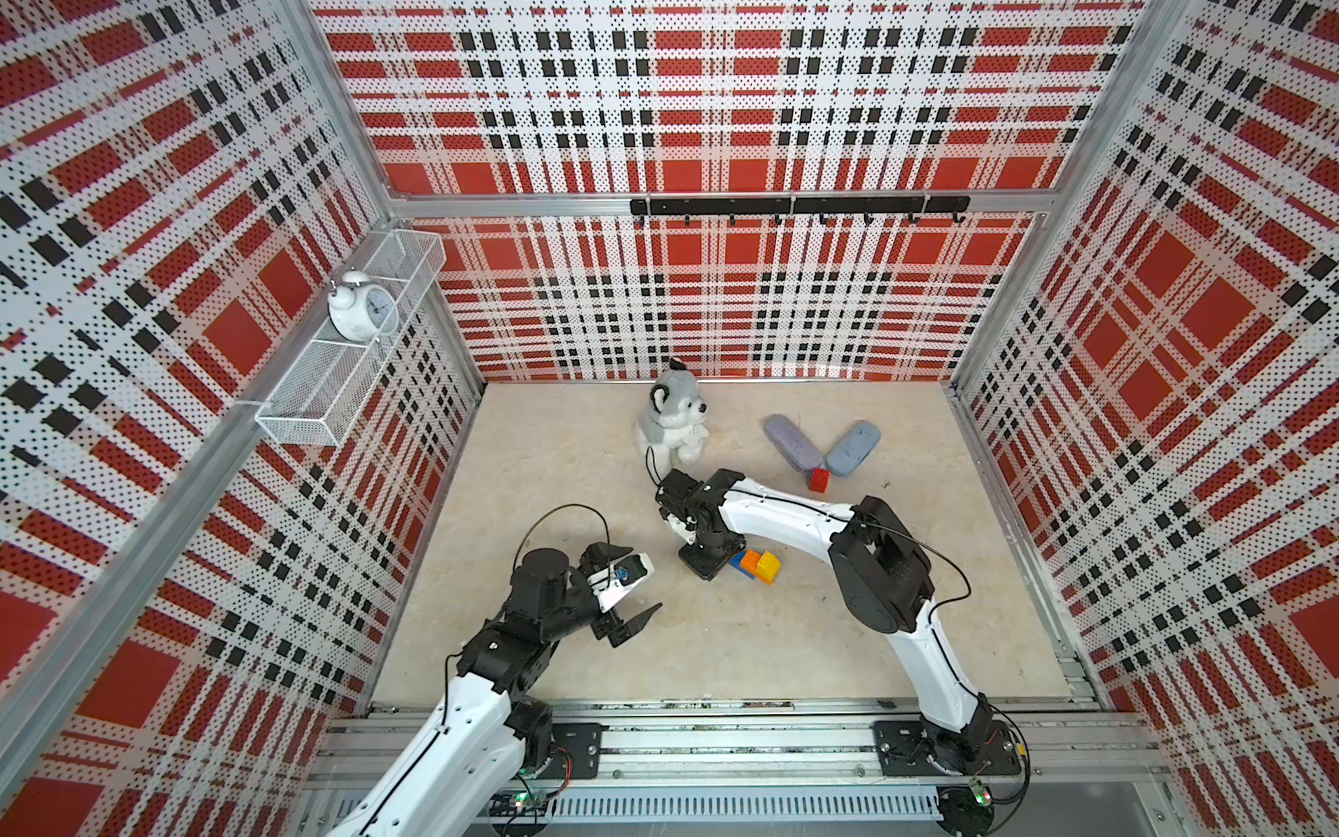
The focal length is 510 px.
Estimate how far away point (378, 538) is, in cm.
89.6
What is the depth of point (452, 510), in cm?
104.1
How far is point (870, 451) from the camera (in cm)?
109.1
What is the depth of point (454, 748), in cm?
49.4
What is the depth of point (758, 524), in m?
0.642
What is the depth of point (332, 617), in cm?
78.3
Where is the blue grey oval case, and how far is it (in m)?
(861, 437), 1.090 m
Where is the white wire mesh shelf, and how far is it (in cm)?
(313, 402), 69.4 cm
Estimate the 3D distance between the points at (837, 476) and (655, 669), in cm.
51.8
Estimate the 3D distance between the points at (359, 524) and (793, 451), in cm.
79.9
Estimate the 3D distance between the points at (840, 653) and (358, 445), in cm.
87.0
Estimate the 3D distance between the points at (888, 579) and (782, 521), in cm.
13.7
